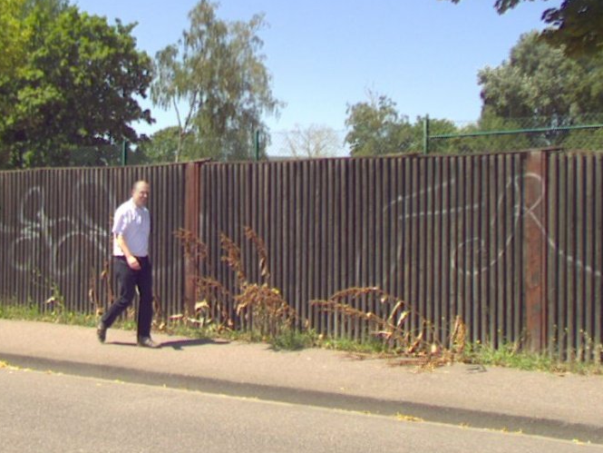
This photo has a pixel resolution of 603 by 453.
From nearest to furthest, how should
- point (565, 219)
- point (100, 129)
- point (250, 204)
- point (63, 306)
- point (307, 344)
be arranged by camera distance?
point (565, 219), point (307, 344), point (250, 204), point (63, 306), point (100, 129)

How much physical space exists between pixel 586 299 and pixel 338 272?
2.51 meters

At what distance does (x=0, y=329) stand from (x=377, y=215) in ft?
15.9

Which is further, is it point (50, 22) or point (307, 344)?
point (50, 22)

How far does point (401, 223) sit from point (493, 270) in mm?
1060

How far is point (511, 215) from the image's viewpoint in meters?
9.69

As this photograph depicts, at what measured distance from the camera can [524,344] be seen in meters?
9.48

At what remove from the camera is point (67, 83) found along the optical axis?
2586 inches

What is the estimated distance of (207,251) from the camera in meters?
10.8

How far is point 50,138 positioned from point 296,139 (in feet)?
158

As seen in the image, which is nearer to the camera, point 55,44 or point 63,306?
point 63,306

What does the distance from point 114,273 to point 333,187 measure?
104 inches

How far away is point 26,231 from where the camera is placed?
12372 mm

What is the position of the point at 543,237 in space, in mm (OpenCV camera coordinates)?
(2312, 95, 9525)

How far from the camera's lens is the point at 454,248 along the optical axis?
9916 millimetres

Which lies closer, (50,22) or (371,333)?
(371,333)

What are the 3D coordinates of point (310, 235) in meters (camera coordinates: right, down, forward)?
(0.07, 0.10, 10.58)

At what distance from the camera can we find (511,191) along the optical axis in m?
9.65

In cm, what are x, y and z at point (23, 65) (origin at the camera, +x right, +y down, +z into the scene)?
(-611, -345, 1920)

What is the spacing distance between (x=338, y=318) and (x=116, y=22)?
5915 cm

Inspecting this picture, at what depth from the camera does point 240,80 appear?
77143 millimetres

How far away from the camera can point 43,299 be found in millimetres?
12222

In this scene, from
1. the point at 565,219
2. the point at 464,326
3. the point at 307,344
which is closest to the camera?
the point at 464,326
